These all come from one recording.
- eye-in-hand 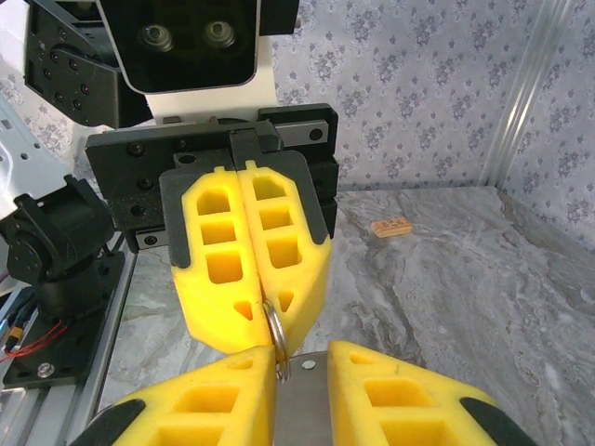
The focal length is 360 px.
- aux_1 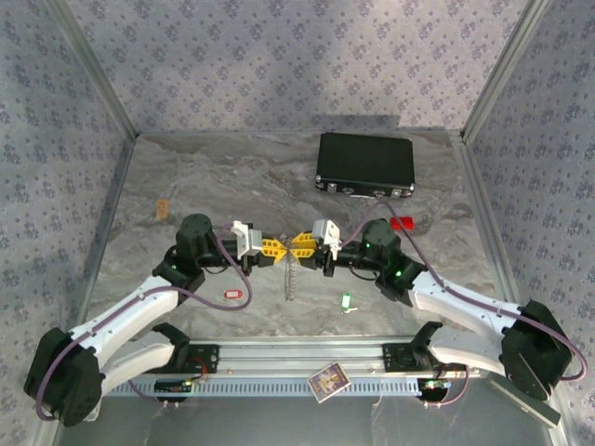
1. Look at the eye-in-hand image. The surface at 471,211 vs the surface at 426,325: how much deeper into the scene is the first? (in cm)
25.6 centimetres
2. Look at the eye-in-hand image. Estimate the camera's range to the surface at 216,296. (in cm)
10.3 centimetres
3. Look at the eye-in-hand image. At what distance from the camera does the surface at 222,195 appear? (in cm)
12.3 centimetres
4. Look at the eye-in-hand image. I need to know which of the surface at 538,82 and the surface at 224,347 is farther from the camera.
The surface at 538,82
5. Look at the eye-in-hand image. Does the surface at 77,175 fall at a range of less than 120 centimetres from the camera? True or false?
True
